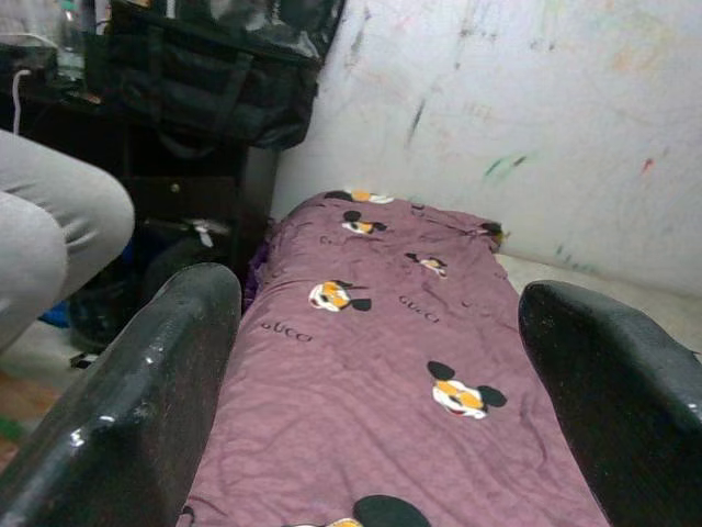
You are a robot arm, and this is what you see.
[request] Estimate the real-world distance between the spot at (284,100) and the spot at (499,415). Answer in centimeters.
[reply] about 76.6 cm
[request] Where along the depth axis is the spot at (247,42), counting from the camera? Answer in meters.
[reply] about 0.939 m
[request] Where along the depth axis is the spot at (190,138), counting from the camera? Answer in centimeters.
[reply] about 100.6 cm
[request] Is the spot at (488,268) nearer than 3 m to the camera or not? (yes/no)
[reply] yes
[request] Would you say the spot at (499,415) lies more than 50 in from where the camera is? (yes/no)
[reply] no
